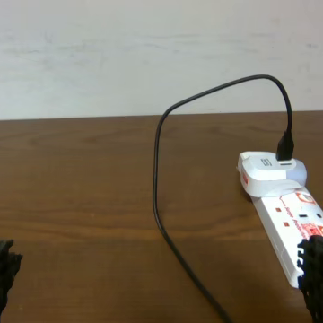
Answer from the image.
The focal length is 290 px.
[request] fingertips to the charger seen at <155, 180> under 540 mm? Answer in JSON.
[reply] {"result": true}
